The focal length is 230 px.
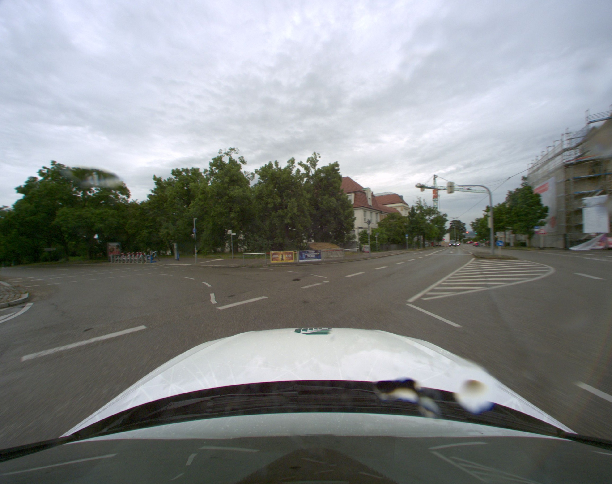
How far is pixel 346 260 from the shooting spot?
19.4 m

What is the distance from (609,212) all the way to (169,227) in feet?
180

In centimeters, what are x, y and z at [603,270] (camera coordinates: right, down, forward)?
(1249, 126, 977)

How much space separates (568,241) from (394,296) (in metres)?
37.4

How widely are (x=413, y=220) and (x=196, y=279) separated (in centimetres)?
4073

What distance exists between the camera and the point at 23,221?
28.1 meters

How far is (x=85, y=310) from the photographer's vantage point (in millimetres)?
5899

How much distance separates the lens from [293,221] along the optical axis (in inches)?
958

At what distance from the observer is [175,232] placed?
2961 cm

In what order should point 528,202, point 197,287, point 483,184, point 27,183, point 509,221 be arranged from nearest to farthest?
point 197,287 → point 483,184 → point 27,183 → point 528,202 → point 509,221

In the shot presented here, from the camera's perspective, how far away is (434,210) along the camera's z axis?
5367cm

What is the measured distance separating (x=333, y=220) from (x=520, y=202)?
2870 centimetres

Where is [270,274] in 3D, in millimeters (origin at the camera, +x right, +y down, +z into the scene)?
(-2052, 1706, 11864)

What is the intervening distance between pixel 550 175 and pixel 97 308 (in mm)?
52698

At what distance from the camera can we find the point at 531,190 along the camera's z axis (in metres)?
33.9

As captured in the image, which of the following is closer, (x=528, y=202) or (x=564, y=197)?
(x=564, y=197)

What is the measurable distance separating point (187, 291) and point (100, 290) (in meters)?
3.76

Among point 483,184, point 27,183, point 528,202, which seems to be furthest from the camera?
point 528,202

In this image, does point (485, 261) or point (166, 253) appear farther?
point (166, 253)

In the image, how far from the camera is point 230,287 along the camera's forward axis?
335 inches

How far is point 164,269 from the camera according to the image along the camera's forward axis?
16798 mm

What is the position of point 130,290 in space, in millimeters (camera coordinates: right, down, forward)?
(-6617, 1820, 8423)

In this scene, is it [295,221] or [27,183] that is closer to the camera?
[295,221]
